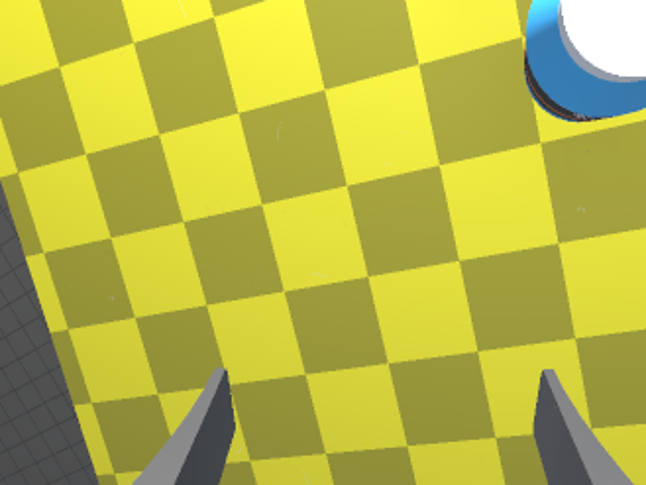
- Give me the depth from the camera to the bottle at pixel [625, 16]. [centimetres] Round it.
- 11cm.
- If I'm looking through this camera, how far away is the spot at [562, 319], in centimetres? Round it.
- 23cm.
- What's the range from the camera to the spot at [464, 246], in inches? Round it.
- 9in.
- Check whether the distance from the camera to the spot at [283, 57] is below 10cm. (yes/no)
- No.
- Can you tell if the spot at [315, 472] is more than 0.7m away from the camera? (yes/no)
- No.
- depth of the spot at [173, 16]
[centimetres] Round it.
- 26cm.
